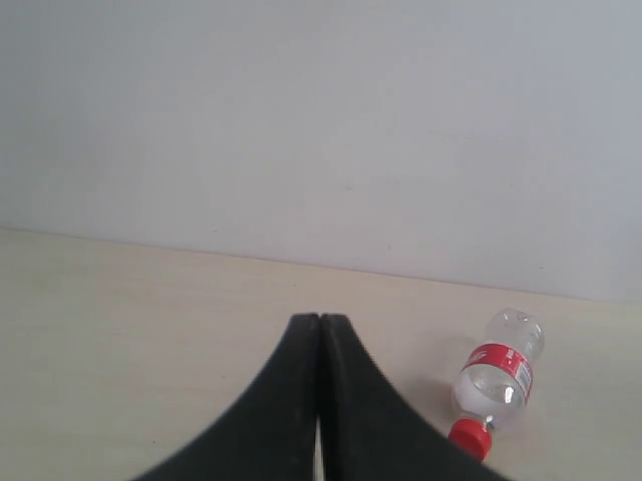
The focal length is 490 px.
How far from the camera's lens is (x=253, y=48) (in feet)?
1.870

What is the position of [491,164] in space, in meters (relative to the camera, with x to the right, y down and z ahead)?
(0.226, -0.070, 0.653)

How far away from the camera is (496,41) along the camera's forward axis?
58.3 centimetres

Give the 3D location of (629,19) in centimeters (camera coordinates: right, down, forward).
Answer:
(36.1, -23.1, 57.9)

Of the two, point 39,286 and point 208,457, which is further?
point 39,286

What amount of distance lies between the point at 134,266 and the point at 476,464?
0.623 meters

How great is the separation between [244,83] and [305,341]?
529 mm

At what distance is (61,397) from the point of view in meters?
0.405

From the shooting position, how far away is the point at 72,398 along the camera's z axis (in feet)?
1.330

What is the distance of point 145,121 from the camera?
60.3 centimetres

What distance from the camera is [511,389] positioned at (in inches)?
15.93

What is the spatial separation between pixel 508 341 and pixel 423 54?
1.098ft

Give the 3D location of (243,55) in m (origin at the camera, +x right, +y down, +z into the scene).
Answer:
(-0.088, -0.188, 0.573)

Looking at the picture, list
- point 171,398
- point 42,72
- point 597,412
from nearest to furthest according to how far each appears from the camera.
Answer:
point 171,398 → point 597,412 → point 42,72

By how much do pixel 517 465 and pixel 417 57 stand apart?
43.3 centimetres

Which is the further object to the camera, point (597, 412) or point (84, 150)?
point (84, 150)

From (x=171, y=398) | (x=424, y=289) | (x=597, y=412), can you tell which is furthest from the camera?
(x=424, y=289)

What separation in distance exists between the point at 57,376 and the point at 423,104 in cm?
48.4

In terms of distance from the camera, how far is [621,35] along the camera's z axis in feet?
1.926

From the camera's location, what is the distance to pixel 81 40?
559 mm

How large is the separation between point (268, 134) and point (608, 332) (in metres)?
0.522

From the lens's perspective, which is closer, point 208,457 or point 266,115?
point 208,457

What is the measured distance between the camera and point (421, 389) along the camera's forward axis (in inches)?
19.23
